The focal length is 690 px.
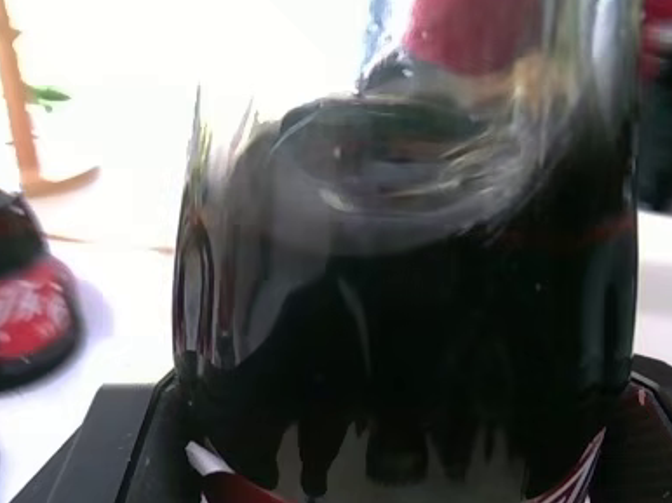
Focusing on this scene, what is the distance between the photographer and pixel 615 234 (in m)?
0.067

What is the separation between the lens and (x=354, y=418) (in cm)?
6.4

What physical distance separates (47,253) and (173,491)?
237 millimetres

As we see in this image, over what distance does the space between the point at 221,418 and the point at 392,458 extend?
0.061ft

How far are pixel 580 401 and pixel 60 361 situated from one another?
26.0 cm

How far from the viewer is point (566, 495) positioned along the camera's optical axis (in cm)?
7.4

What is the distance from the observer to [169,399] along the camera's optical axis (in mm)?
79

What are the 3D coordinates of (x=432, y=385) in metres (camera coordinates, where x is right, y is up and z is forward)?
(0.009, -0.012, 0.062)

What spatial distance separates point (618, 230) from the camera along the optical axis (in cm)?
6.7

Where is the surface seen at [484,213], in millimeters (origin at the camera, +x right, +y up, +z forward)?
(13, 3, 62)

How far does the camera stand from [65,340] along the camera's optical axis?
288 millimetres

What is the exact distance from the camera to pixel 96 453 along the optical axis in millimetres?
69

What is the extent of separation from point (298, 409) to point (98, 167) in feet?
2.026

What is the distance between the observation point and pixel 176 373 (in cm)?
8.1

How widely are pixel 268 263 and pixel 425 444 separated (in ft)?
0.074

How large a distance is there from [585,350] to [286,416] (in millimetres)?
30

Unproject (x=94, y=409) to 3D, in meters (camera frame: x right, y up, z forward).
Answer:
(-0.027, -0.018, 0.075)

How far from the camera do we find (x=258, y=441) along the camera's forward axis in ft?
0.223
